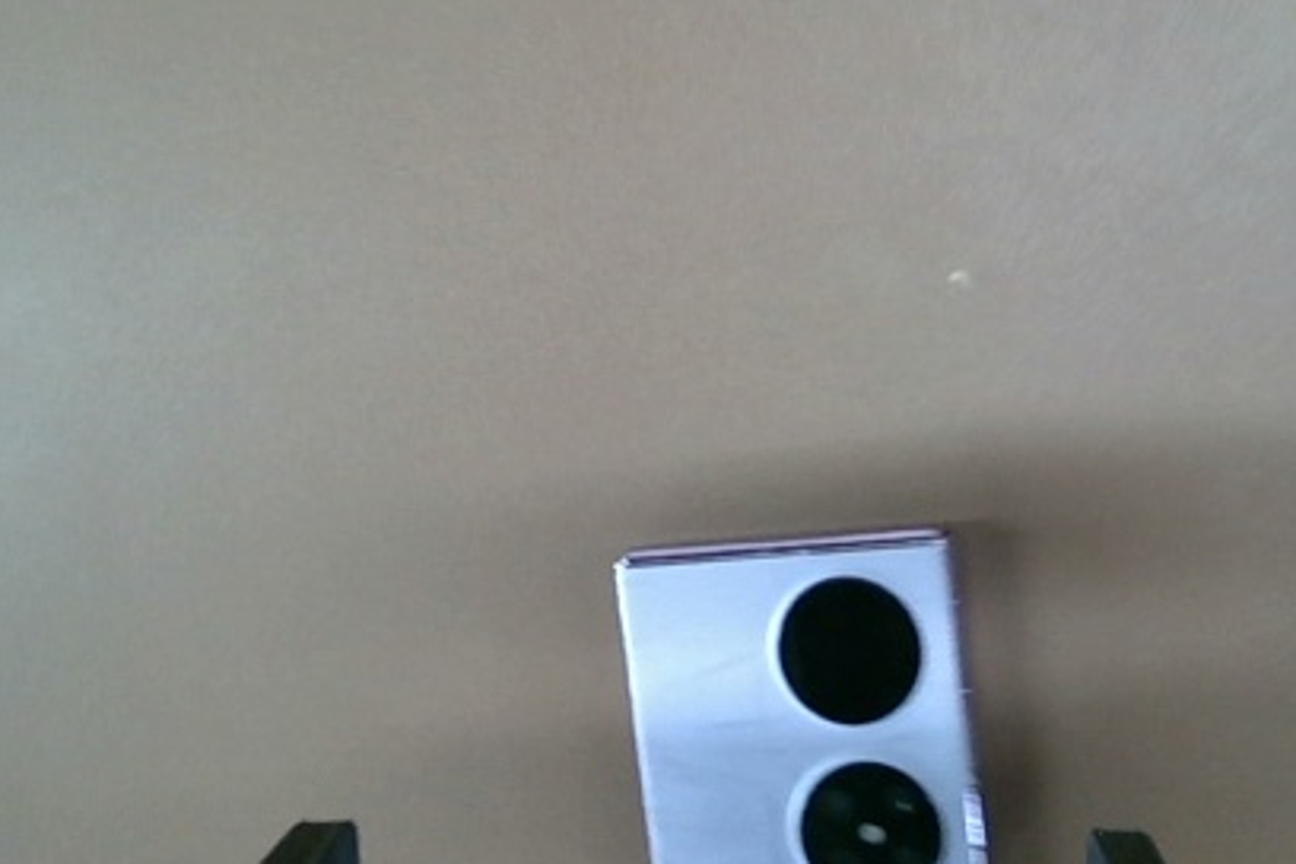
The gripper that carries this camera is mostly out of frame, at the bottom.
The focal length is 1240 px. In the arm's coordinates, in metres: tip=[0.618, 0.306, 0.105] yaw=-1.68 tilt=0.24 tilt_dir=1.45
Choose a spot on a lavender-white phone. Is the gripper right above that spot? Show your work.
Lavender-white phone: pixel (802, 735)
Spot straight below the gripper: (865, 647)
Gap right in the picture ~ -0.014 m
Gap up in the picture ~ -0.020 m
Picture right, in the arm's axes = (cos(yaw), sin(yaw)) = (cos(-1.68), sin(-1.68)) = (-0.109, -0.994)
Picture up, in the arm's axes = (-sin(yaw), cos(yaw)) = (0.994, -0.109)
Move = gap right * picture right + gap up * picture up = -0.014 * (-0.109, -0.994) + (-0.020) * (0.994, -0.109) = (-0.018, 0.016) m
New position = tip + move = (0.618, 0.306) + (-0.018, 0.016) = (0.600, 0.322) m
Length of the move = sqrt((-0.018)**2 + 0.016**2) = 0.024 m
Lined up (within 0.02 m)? 0.024 >= 0.02, so no
